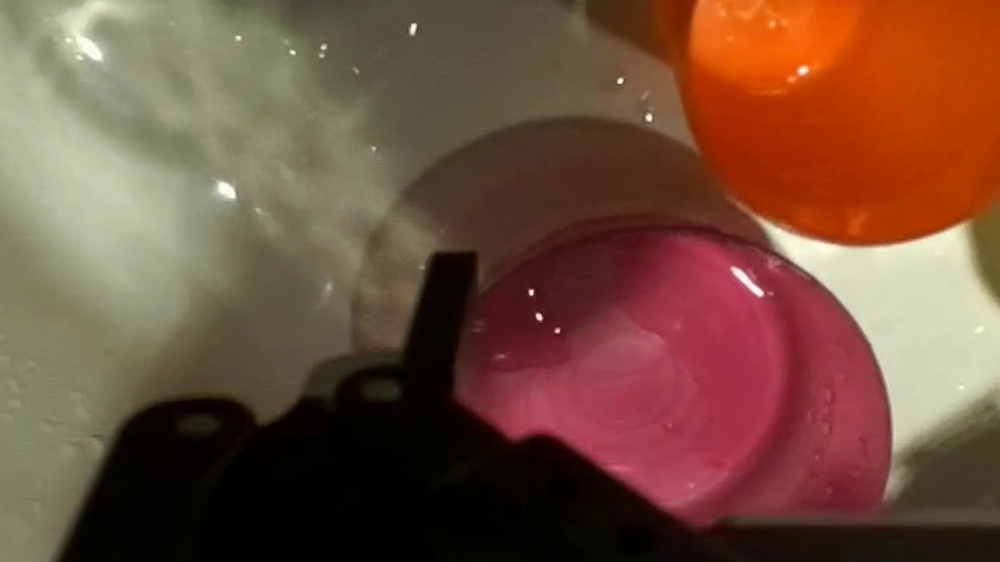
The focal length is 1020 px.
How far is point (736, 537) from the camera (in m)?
0.093
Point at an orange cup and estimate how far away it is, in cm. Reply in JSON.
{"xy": [877, 2], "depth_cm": 24.5}
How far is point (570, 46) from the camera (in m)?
0.264
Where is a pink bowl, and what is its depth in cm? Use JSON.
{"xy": [661, 348], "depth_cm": 28.3}
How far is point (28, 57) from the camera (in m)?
0.253
